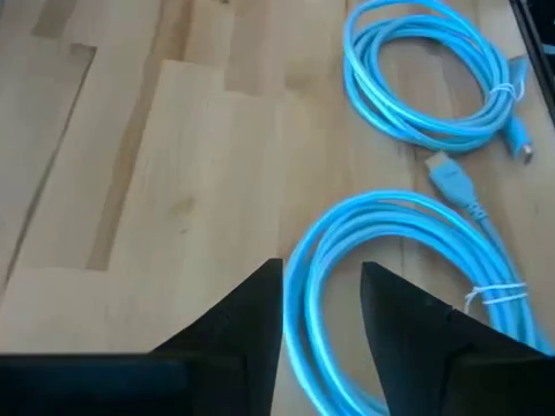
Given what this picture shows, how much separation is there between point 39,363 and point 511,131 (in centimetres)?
32.6

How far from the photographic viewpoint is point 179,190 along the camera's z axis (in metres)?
0.224

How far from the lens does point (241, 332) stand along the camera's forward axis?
6.5 cm

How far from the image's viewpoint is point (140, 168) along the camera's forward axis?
0.226 metres

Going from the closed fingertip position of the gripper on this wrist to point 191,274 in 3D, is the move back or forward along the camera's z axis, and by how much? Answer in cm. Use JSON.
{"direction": "forward", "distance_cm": 9.6}

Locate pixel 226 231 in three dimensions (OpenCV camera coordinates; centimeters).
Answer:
(-3.0, 1.4, 21.9)

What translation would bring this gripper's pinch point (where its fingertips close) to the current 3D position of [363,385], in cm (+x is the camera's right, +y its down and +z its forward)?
(3.2, 7.3, 8.6)

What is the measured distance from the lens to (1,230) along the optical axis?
0.198m

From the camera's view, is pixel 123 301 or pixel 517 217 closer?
pixel 123 301

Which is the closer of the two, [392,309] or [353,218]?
[392,309]

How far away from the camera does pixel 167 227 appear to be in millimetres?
214

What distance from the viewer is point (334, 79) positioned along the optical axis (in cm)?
28.2

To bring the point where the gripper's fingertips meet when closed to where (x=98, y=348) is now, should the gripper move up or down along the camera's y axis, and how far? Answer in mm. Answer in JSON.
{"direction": "down", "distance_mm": 48}

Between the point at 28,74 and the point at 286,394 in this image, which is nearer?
the point at 286,394

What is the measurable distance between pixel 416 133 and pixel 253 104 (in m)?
0.116

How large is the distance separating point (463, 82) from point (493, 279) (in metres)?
0.177

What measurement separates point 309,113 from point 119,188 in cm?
13.5

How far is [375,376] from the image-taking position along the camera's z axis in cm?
19.7

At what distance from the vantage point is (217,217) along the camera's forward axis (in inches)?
8.72

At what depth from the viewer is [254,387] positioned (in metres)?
0.066

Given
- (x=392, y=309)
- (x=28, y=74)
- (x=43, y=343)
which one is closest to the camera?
(x=392, y=309)

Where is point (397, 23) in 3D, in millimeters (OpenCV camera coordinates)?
(97, -150, 301)

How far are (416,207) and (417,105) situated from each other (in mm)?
94

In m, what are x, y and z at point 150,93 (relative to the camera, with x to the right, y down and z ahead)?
(-0.083, -0.075, 0.248)

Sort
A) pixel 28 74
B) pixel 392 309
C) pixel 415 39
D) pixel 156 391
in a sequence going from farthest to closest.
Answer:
pixel 415 39, pixel 28 74, pixel 392 309, pixel 156 391

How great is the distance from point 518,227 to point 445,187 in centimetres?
6.4

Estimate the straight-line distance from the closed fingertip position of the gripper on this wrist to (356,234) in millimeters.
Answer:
102
